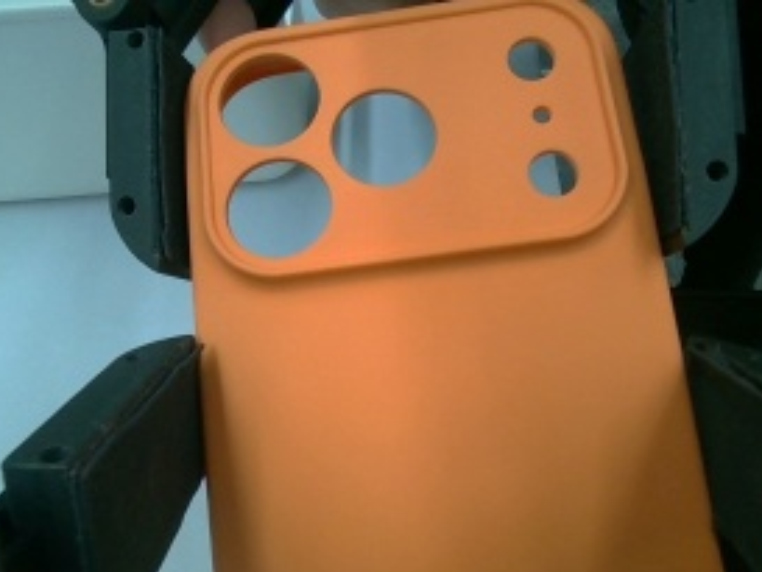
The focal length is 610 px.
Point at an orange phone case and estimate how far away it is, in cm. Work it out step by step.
Location: (461, 512)
Opposite edges: (205, 363), (673, 329)
Apparent span = √((673 − 205)² + (363 − 329)²) = 469 px
True span ≈ 6.7 cm
Distance = focal length × true span / apparent span = 610 × 6.7 / 469 = 8.7 cm
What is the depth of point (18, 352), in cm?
24.0
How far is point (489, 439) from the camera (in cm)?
8.3
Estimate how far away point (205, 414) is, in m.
0.088
